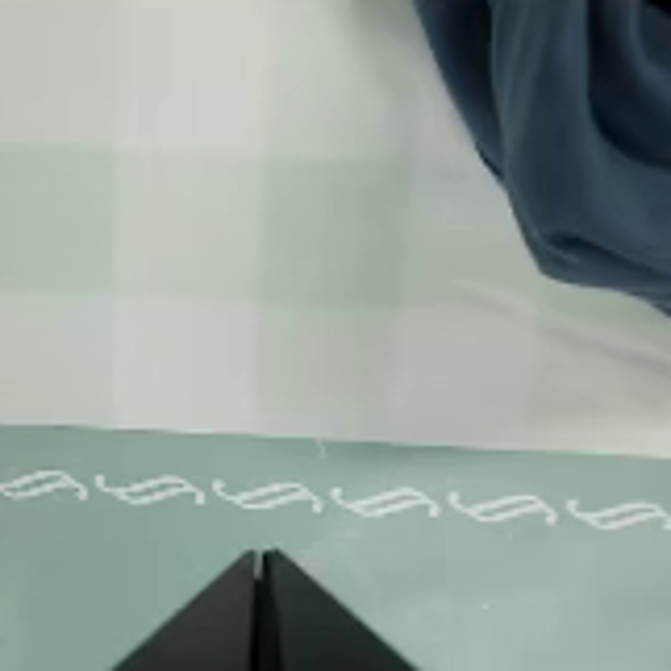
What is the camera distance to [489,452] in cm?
29.7

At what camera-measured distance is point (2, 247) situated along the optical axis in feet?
0.877

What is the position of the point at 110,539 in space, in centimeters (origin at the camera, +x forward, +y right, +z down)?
(29.6, -7.1, 6.5)

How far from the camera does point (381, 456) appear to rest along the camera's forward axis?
295 millimetres

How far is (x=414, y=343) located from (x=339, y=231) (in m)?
0.040

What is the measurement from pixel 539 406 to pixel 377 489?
5.5cm

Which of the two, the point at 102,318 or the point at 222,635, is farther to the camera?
the point at 102,318

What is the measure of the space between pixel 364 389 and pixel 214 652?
0.154 metres

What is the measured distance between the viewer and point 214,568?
0.990 ft

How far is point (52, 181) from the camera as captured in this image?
264 mm

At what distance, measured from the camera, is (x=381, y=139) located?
0.881 ft

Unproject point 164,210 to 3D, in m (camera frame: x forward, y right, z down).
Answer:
(0.268, -0.048, -0.035)

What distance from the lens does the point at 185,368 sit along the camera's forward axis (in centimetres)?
28.1

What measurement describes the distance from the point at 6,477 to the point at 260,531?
82mm

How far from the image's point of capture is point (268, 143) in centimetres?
26.6

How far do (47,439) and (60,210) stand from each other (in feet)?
0.231

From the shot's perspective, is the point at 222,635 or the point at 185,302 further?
the point at 185,302

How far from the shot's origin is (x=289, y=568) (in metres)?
0.181

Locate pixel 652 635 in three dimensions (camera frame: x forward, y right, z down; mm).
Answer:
(319, 104, 99)

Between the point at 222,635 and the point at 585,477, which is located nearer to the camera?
the point at 222,635

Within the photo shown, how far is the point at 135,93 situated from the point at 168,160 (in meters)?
0.020
